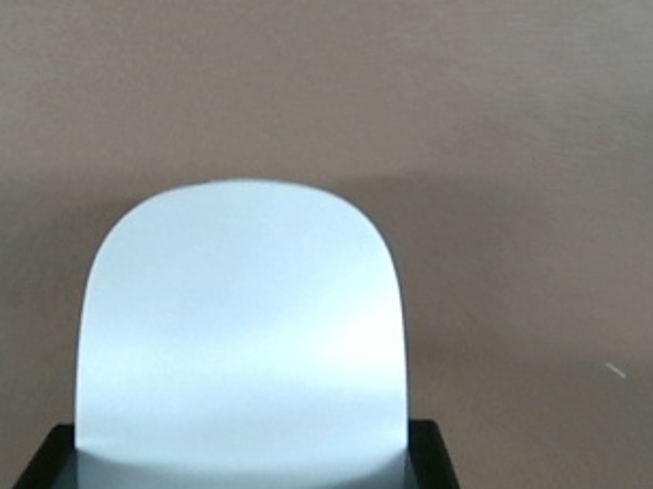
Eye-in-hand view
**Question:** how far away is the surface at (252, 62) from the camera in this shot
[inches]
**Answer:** About 7.4 inches.

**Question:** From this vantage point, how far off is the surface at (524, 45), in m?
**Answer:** About 0.188 meters.

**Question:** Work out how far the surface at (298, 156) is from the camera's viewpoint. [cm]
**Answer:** About 19.1 centimeters.

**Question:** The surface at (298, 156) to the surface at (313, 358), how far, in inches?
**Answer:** About 2.5 inches.

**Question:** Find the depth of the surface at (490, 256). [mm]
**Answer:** About 197 millimeters.

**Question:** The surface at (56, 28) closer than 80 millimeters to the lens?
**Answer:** No.

